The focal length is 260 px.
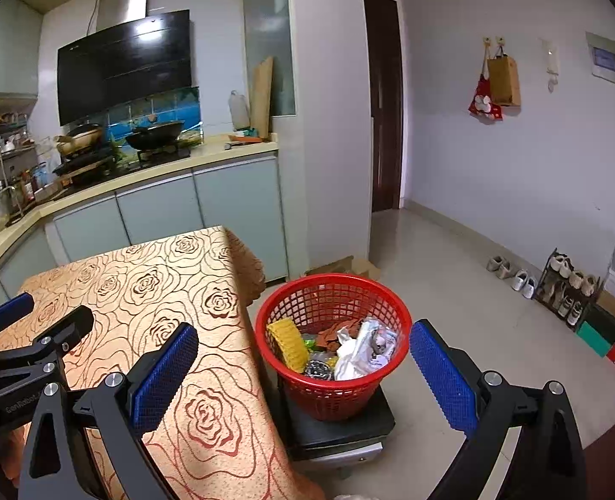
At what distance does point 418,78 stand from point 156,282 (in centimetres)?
231.9

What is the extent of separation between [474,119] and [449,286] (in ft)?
3.944

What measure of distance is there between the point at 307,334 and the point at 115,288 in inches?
14.73

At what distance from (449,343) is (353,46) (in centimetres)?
132.5

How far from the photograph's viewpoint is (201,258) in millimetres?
478

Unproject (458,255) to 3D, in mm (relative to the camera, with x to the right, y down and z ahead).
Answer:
(1068, 38, 1648)

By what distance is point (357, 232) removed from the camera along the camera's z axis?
118.4 cm

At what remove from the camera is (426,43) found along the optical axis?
1.460 metres

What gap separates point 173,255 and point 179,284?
0.115 meters

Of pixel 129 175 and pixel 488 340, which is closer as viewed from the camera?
pixel 129 175

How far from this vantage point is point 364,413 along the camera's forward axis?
375 mm

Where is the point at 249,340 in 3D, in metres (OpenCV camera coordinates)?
(-0.073, 0.114, 0.313)

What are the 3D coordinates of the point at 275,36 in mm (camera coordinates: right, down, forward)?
(-130, -899, 828)

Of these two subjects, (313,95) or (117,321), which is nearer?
(117,321)

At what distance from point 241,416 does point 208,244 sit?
38.6 cm

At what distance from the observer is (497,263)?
1.394 metres

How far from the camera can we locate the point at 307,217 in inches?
40.98

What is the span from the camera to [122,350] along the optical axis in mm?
275

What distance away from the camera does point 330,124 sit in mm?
896

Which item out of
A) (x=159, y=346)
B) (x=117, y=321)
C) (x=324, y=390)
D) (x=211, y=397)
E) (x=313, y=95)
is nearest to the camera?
(x=211, y=397)

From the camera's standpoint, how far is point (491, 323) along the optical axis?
1084mm

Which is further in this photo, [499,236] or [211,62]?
[499,236]

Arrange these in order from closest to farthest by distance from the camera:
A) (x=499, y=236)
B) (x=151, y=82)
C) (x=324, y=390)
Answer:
(x=324, y=390)
(x=151, y=82)
(x=499, y=236)
